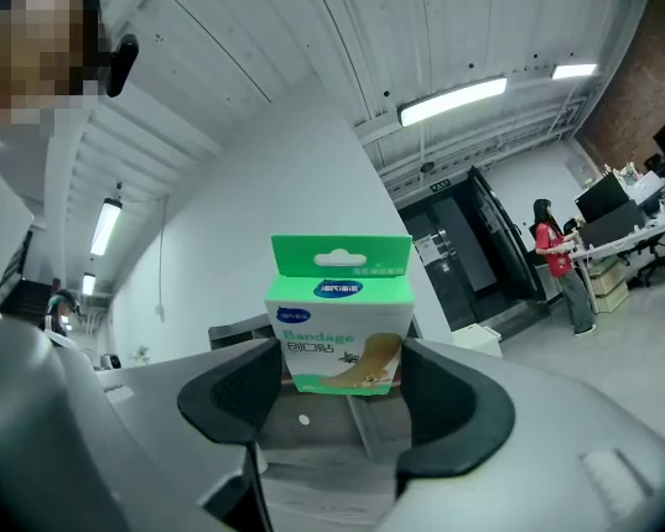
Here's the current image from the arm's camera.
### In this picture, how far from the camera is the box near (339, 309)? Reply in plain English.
It's about 8 centimetres away.

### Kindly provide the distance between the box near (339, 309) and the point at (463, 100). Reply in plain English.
Close to 196 centimetres.

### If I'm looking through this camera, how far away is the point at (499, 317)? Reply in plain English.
It's roughly 225 centimetres from the lens.

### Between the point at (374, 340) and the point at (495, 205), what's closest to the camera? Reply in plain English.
The point at (374, 340) is closer to the camera.

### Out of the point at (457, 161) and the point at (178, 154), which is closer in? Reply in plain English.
The closer one is the point at (178, 154).

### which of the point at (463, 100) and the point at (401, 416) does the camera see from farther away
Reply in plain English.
I think the point at (463, 100).

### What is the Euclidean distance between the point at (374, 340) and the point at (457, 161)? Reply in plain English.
Around 354 centimetres.

